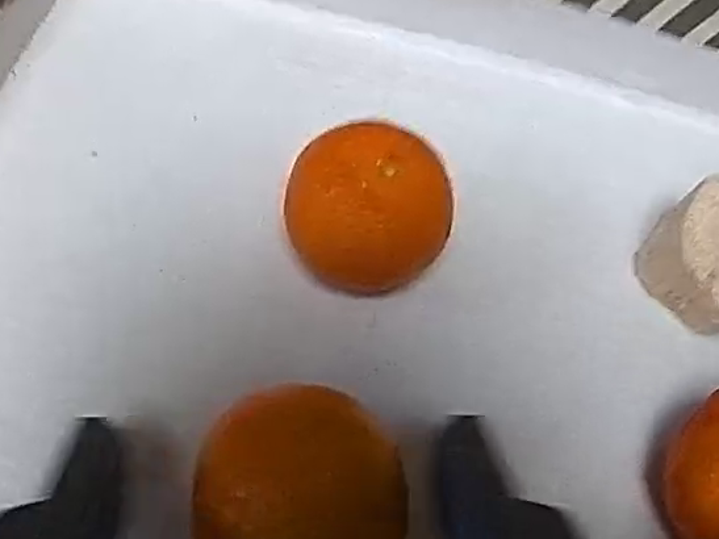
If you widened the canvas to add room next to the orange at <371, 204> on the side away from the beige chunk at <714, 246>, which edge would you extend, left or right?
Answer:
Left
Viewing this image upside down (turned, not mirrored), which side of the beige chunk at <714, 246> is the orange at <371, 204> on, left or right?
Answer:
Right
